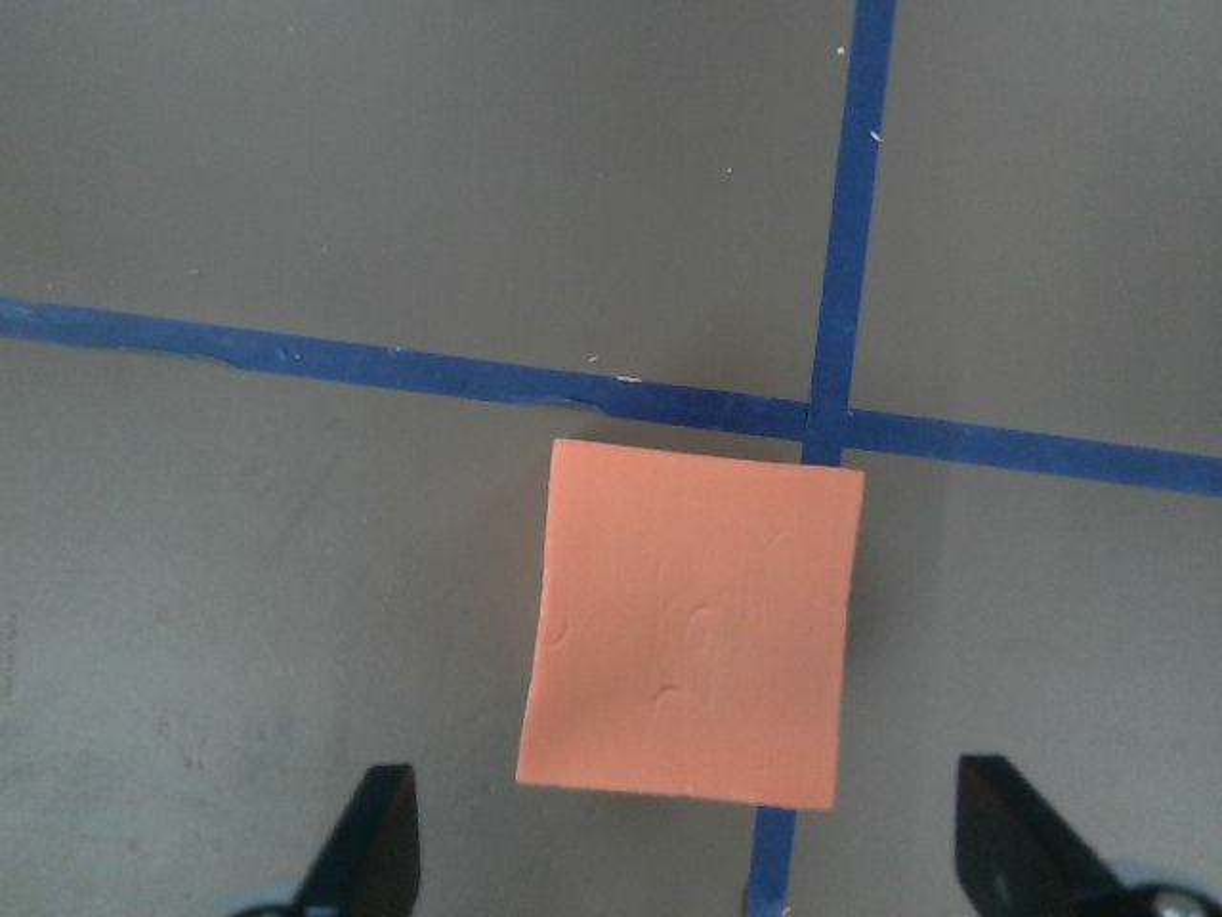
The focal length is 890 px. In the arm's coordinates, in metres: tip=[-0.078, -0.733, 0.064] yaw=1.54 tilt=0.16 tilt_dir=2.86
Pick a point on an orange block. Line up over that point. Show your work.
Orange block: pixel (692, 621)
Spot straight below the gripper: (681, 781)
Error right in the picture ≈ 0.002 m
Error up in the picture ≈ 0.029 m
Picture right, in the arm's axes = (cos(yaw), sin(yaw)) = (cos(1.54), sin(1.54)) = (0.031, 1.000)
Picture up, in the arm's axes = (-sin(yaw), cos(yaw)) = (-1.000, 0.031)
Move = error right * picture right + error up * picture up = 0.002 * (0.031, 1.000) + 0.029 * (-1.000, 0.031) = (-0.029, 0.003) m
Goal = tip + move = (-0.078, -0.733) + (-0.029, 0.003) = (-0.107, -0.730) m
Distance to move = sqrt((-0.029)^2 + 0.003^2) = 0.029 m
Already lined up (within 0.02 m)? 0.029 >= 0.02, so no
